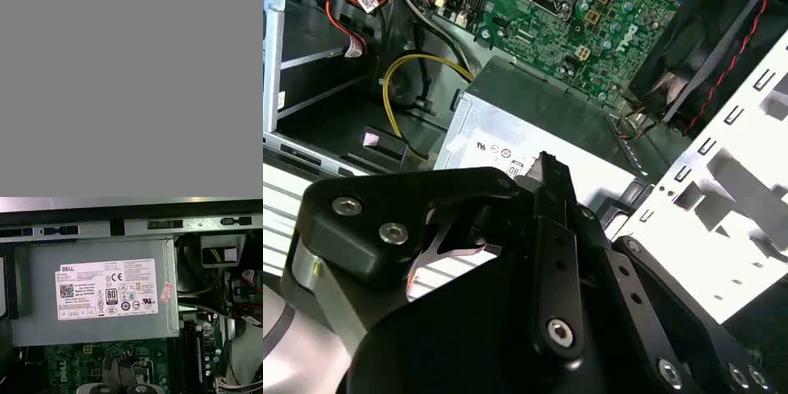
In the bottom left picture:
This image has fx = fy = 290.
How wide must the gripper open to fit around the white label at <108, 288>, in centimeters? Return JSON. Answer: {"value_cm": 4.2}
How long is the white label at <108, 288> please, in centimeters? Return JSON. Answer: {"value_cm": 7.7}
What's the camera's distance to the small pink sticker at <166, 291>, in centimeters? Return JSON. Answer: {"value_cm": 22.5}
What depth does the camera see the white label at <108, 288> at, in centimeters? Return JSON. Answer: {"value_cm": 22.4}
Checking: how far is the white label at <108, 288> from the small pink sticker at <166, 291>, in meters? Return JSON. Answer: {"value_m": 0.045}
